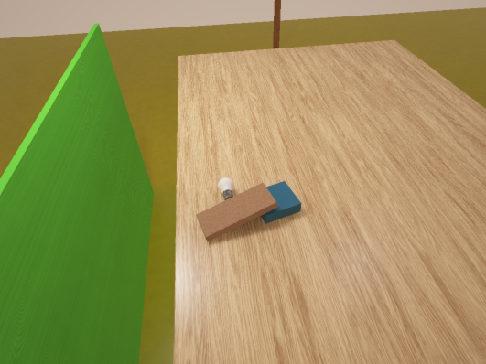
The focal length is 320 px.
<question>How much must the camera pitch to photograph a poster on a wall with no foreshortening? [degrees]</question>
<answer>Approximately 43°</answer>
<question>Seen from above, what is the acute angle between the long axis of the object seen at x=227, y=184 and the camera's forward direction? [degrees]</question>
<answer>Approximately 9°</answer>
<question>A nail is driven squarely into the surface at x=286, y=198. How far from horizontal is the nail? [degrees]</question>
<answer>Approximately 90°</answer>
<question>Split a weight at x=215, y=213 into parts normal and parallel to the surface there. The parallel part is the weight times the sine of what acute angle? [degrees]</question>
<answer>Approximately 12°</answer>
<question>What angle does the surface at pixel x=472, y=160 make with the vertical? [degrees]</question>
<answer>Approximately 90°</answer>
